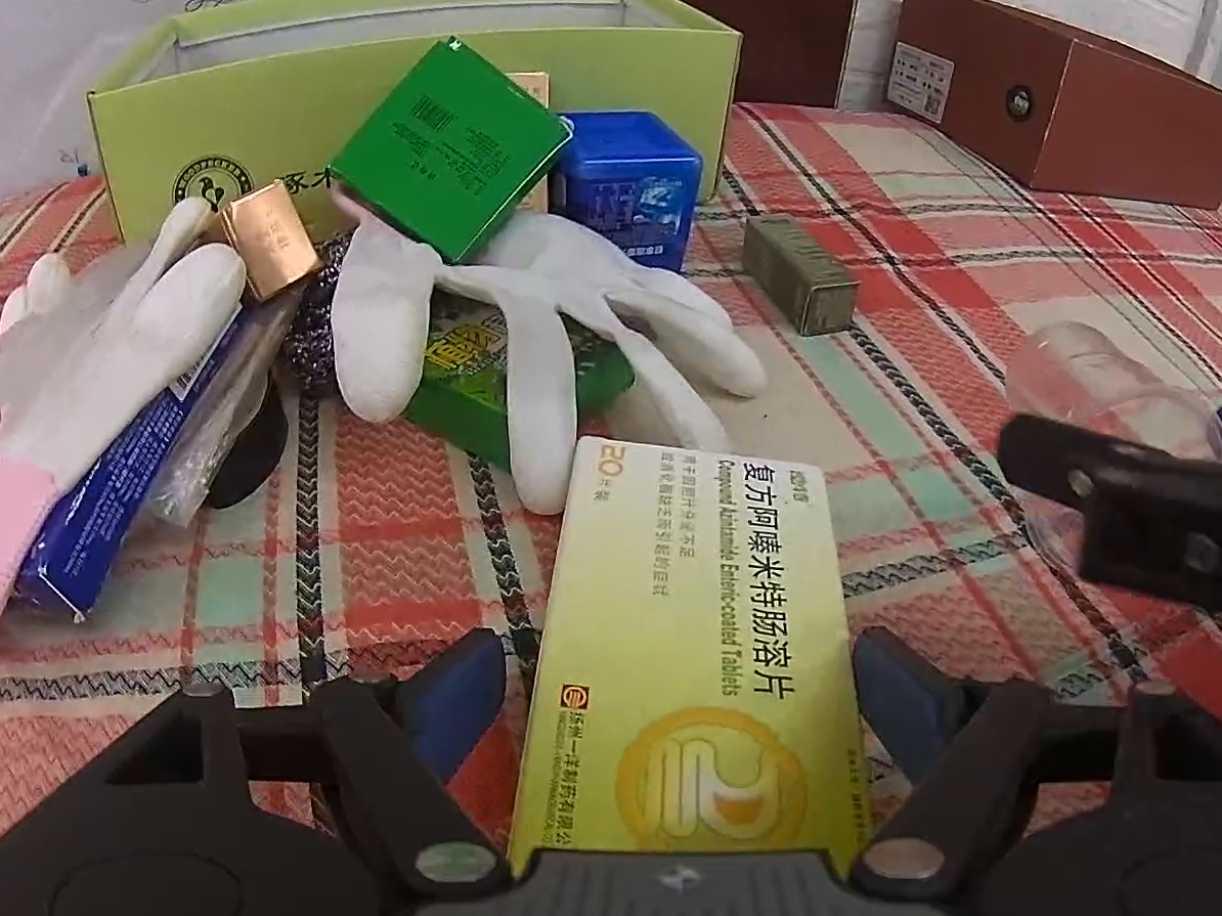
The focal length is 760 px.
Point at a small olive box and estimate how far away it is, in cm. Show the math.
Position in the image: (802, 270)
Endpoints: (768, 298), (827, 250)
Span in pixels = √((827 - 768)² + (298 - 250)²) = 76 px
True span ≈ 3.1 cm
Distance from the camera = focal length · true span / span in pixels = 760 · 3.1 / 76 = 31.0 cm
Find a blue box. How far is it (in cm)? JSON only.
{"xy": [628, 183], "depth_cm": 27.0}
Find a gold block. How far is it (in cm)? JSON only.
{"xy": [270, 245], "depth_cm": 19.8}
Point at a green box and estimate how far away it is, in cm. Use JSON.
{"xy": [444, 153], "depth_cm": 23.5}
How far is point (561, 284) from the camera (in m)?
0.231
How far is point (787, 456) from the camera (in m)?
0.235
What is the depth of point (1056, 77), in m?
0.396
